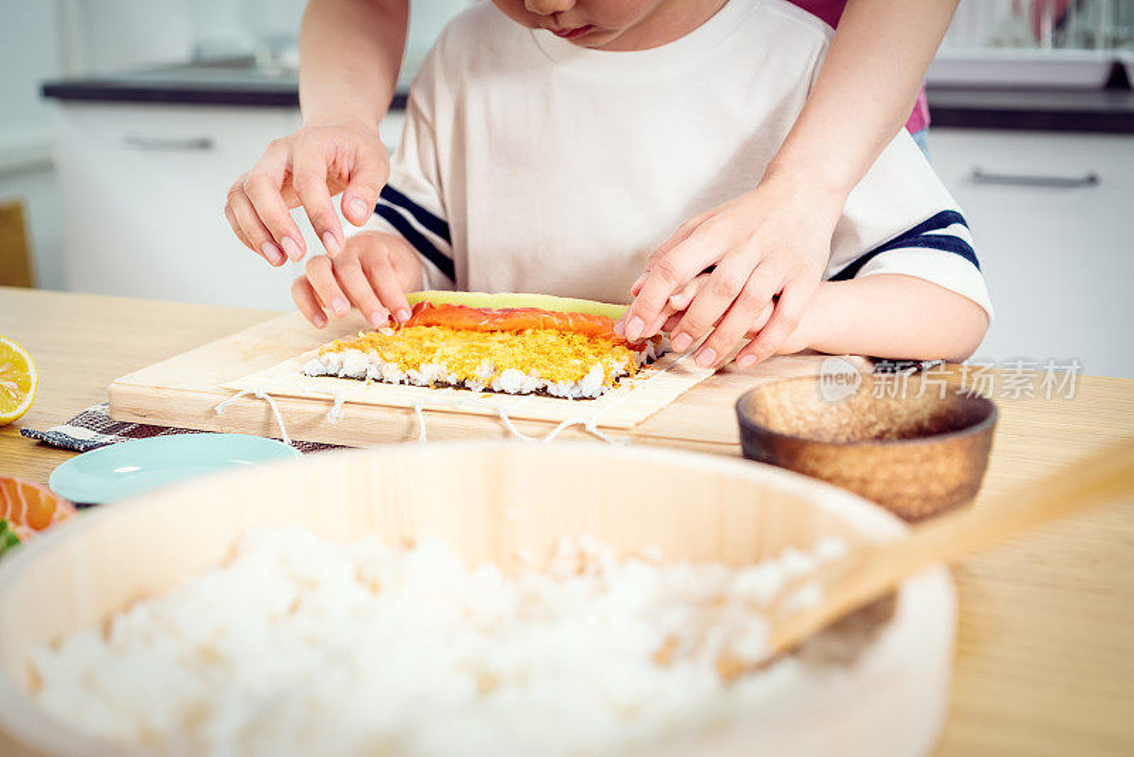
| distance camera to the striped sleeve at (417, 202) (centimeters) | 131 |
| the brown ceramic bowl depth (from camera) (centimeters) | 82 |
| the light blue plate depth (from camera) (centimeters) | 88 |
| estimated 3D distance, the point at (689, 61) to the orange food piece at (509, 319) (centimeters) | 27 |
